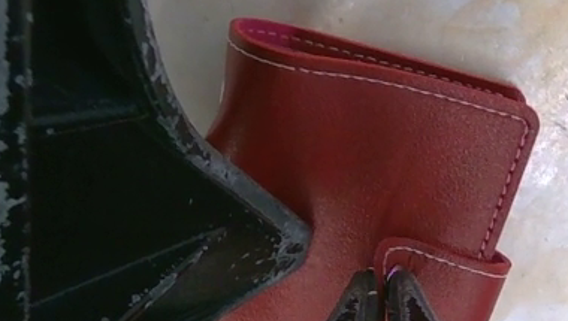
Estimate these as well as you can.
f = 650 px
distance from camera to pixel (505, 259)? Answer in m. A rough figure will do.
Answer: 0.15 m
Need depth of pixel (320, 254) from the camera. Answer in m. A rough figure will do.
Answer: 0.15 m
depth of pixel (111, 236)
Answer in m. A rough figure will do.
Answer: 0.10 m
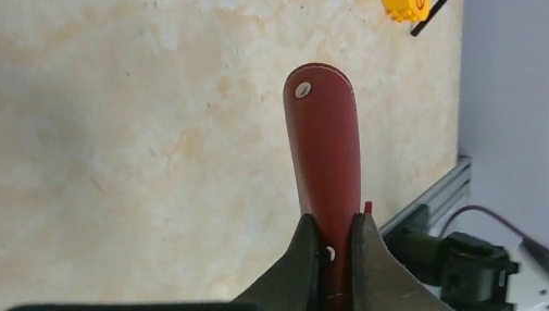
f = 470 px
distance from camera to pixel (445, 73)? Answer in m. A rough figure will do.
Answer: 0.68 m
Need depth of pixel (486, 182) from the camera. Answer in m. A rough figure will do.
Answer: 0.81 m
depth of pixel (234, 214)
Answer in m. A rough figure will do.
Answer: 0.37 m
